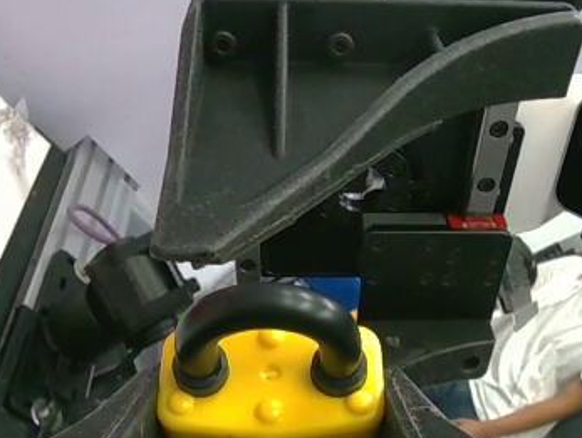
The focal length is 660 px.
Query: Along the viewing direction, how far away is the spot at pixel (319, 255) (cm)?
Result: 23.7 cm
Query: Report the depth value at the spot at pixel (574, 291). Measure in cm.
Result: 200.4 cm
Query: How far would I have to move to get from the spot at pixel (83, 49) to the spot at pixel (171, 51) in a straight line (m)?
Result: 0.096 m
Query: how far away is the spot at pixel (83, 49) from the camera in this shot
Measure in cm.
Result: 74.8 cm
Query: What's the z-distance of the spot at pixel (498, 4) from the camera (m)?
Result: 0.170 m
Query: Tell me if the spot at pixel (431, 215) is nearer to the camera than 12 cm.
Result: No
